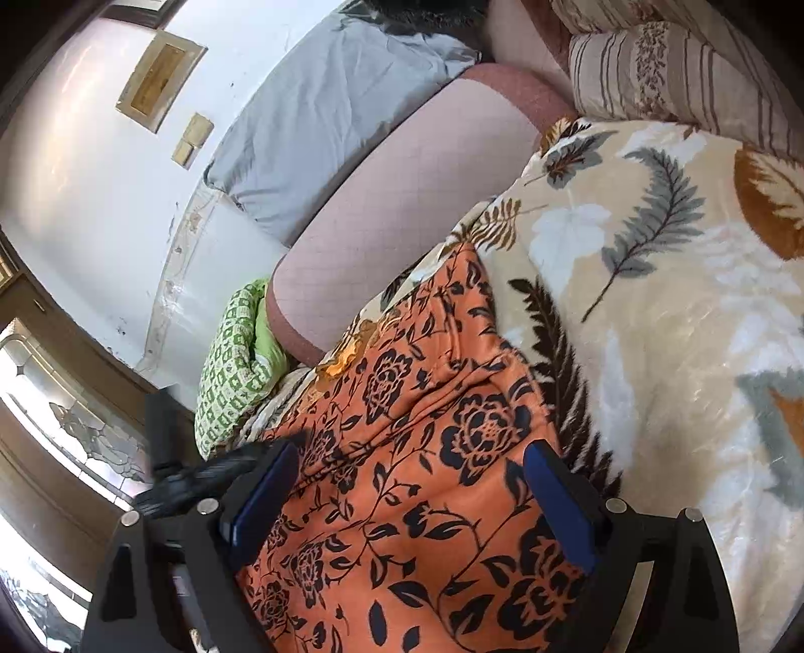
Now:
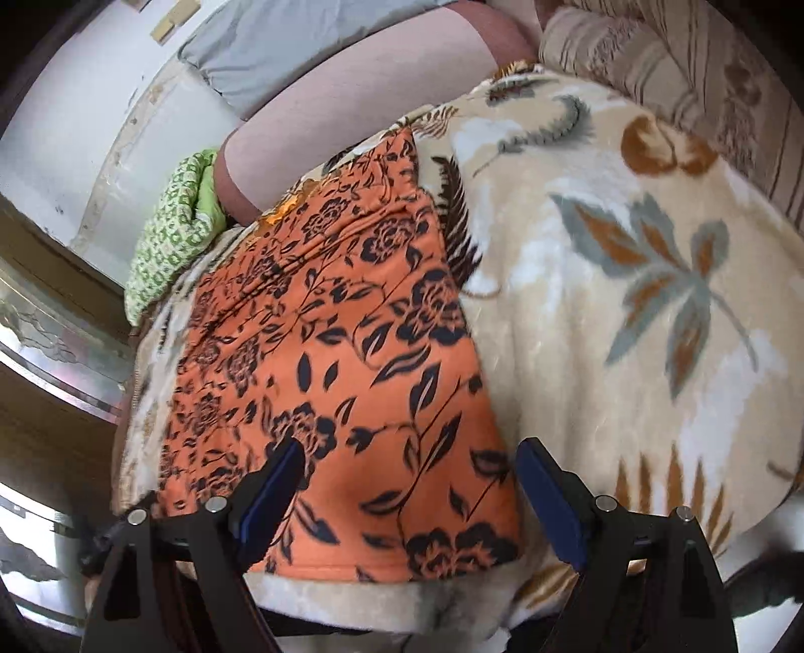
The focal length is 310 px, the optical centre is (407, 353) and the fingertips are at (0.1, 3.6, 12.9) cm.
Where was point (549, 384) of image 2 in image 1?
out of view
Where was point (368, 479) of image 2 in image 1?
out of view
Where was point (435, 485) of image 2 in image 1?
out of view
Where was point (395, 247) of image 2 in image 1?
[487, 448]
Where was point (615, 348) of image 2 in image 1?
out of view
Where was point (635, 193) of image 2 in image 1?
[797, 297]
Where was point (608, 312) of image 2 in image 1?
out of view
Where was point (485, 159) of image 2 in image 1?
[595, 289]
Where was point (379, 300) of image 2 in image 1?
[471, 550]
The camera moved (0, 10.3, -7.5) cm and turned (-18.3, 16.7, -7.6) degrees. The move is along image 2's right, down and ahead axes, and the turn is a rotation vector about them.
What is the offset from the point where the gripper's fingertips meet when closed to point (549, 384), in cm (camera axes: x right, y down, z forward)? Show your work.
In image 1: out of view, so can't triangulate
Estimated depth ≈ 15.2 cm
Right of the camera ≈ 7.6 cm
Down from the camera ≈ 1.6 cm
Offset = (right, down, depth) - fingertips = (7.6, 1.6, 15.2) - (0.1, 3.6, 12.9) = (7.5, -2.0, 2.3) cm
If I closed now, would that point be between the fingertips? no
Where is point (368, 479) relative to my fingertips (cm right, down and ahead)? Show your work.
In image 1: out of view, so can't triangulate
Estimated depth ≈ 19.2 cm
Right of the camera ≈ -2.6 cm
Down from the camera ≈ 8.3 cm
Offset = (right, down, depth) - fingertips = (-2.6, 8.3, 19.2) - (0.1, 3.6, 12.9) = (-2.7, 4.7, 6.3) cm
If I closed now, would that point be between the fingertips? no
